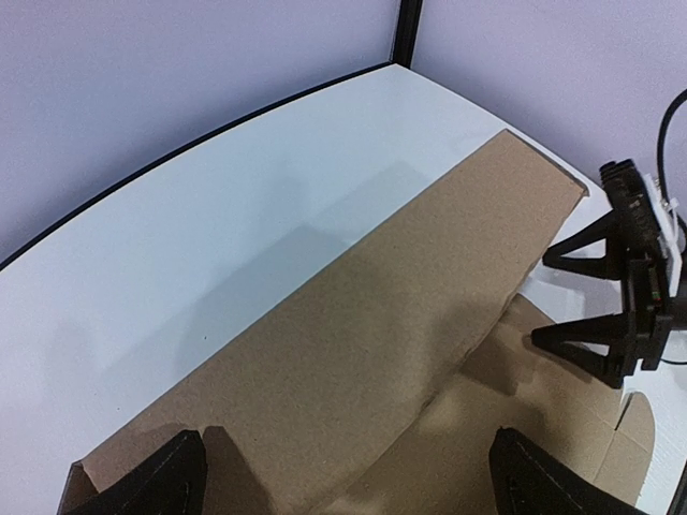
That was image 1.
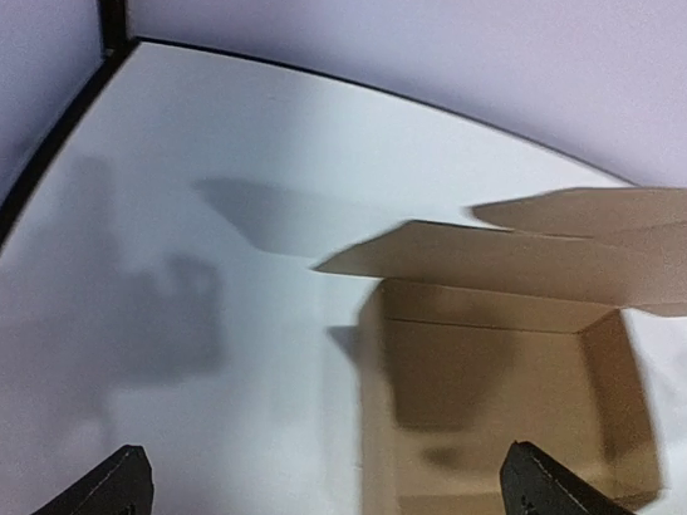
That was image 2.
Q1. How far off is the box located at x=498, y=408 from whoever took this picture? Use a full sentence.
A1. The box located at x=498, y=408 is at a depth of 32.6 centimetres.

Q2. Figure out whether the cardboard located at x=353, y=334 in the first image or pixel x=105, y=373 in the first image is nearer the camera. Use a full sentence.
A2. Of pixel x=105, y=373 in the first image and the cardboard located at x=353, y=334 in the first image, the one in front from the camera's view is the cardboard located at x=353, y=334 in the first image.

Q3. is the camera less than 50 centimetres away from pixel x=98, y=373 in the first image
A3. Yes

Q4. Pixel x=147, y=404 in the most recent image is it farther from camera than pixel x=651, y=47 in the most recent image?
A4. No

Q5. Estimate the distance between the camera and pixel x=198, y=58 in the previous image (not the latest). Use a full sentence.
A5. The camera sees pixel x=198, y=58 in the previous image (not the latest) at a depth of 39.9 centimetres.

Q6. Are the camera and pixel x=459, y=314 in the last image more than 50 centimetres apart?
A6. No

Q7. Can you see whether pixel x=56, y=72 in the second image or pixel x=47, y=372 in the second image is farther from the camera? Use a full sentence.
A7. Out of pixel x=56, y=72 in the second image and pixel x=47, y=372 in the second image, the one further from the camera is pixel x=56, y=72 in the second image.

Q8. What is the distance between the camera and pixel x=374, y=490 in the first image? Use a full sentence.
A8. Measured from the camera, pixel x=374, y=490 in the first image is 23.7 centimetres away.

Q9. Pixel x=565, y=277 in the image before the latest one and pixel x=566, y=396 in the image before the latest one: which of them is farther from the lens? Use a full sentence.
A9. Ranking pixel x=565, y=277 in the image before the latest one and pixel x=566, y=396 in the image before the latest one by depth, the farther comes out as pixel x=565, y=277 in the image before the latest one.

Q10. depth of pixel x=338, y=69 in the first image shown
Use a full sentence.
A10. By my estimate, pixel x=338, y=69 in the first image shown is 58.5 centimetres from the camera.

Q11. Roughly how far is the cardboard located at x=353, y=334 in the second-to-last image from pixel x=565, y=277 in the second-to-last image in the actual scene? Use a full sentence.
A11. The cardboard located at x=353, y=334 in the second-to-last image and pixel x=565, y=277 in the second-to-last image are 33.7 centimetres apart.

